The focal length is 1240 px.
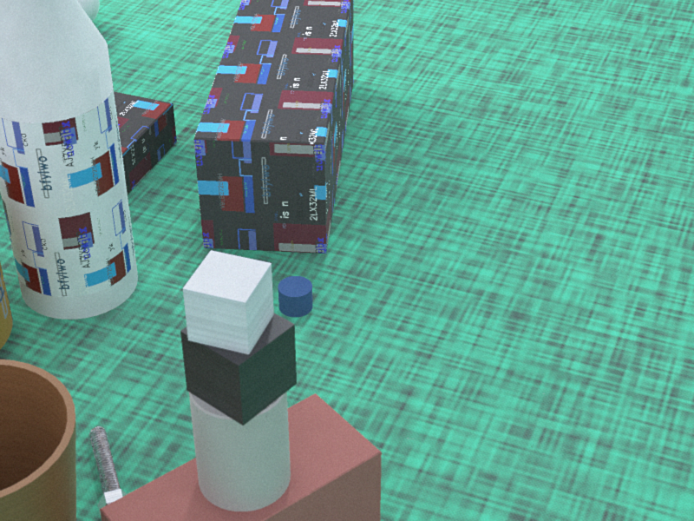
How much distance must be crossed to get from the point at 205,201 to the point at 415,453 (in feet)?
0.644

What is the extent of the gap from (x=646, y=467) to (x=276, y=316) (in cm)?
20.9

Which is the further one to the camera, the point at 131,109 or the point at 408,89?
the point at 408,89

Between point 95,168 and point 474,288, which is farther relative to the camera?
point 474,288

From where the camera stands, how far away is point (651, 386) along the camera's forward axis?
609 millimetres

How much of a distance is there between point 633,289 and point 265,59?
249 millimetres

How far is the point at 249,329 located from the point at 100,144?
204mm

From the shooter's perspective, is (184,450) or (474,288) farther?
(474,288)

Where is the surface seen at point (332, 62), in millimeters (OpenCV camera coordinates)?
(-8, -115, 724)

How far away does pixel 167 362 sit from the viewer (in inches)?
24.60

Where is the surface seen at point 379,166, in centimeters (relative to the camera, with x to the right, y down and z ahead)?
(2.0, -5.8, 77.0)

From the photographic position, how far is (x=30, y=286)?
0.647 meters

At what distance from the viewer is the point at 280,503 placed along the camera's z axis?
49.2cm

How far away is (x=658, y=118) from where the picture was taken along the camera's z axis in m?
0.815

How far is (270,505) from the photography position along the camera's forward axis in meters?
0.491

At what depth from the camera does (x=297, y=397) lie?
60.4 centimetres

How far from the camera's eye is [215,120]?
2.206ft

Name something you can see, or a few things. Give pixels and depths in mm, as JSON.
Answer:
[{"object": "cap", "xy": [295, 296], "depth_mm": 644}]
